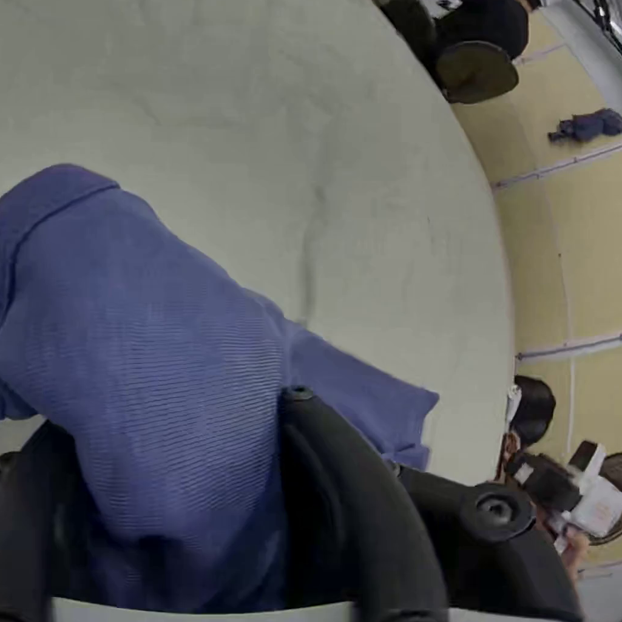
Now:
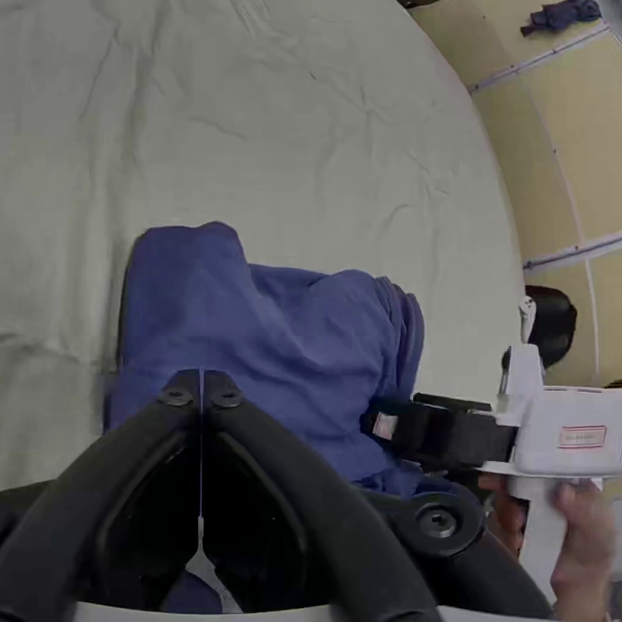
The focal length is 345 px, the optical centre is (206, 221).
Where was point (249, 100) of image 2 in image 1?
[373, 240]
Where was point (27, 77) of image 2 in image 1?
[262, 218]
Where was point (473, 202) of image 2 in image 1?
[484, 306]
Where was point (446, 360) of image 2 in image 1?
[449, 432]
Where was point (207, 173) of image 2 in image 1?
[352, 300]
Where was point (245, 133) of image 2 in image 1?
[370, 268]
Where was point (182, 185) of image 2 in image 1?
[340, 309]
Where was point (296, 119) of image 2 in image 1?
[394, 253]
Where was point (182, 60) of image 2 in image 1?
[341, 206]
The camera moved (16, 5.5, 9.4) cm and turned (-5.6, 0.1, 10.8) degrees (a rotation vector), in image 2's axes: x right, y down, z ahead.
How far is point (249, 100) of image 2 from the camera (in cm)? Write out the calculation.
Same point in image 1: (373, 240)
Lens distortion: too large to triangulate
Depth by eye ≈ 29.2 cm
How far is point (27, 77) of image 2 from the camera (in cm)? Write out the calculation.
Same point in image 1: (262, 218)
Lens distortion: too large to triangulate
Depth by eye ≈ 19.3 cm
